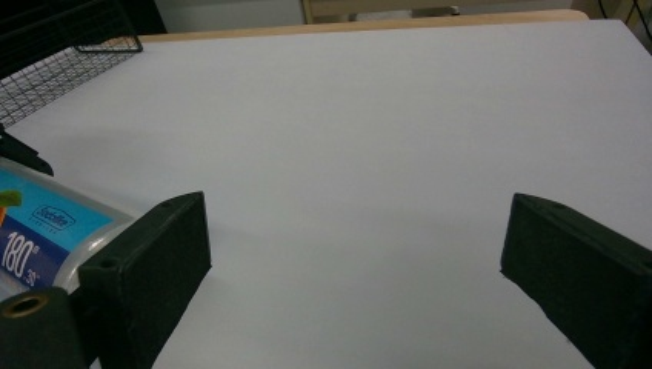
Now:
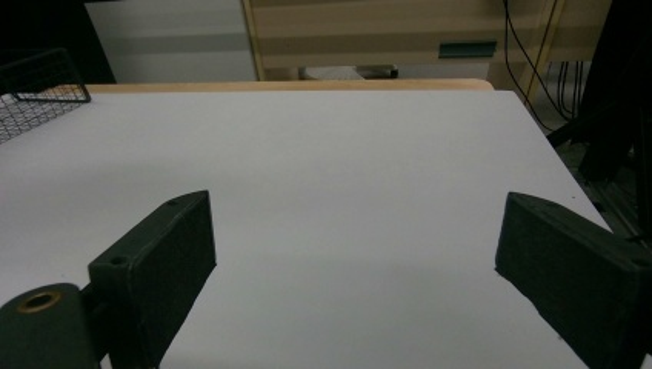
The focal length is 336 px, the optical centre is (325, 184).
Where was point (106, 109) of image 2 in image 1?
[156, 59]
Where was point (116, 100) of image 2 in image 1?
[165, 49]
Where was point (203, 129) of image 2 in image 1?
[250, 75]
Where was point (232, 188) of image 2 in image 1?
[281, 135]
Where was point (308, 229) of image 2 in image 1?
[362, 180]
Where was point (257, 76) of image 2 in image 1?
[306, 24]
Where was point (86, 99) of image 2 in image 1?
[138, 48]
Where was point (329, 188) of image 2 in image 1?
[386, 135]
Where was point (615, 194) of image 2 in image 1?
out of view
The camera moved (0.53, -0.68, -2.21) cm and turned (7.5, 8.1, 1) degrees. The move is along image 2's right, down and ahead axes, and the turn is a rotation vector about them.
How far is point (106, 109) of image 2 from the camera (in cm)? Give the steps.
Same point in image 1: (156, 59)
Lens distortion: small
Corrected for the turn = (156, 59) rotated by (-7.5, -8.1, -1) degrees = (98, 102)
Disparity in x = 98 - 106 = -8 px, too small to triangulate
Depth ≈ 46.3 cm
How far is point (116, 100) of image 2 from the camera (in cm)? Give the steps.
Same point in image 1: (165, 49)
Lens distortion: small
Corrected for the turn = (165, 49) rotated by (-7.5, -8.1, -1) degrees = (109, 92)
Disparity in y = 92 - 100 = -8 px, too small to triangulate
Depth ≈ 49.2 cm
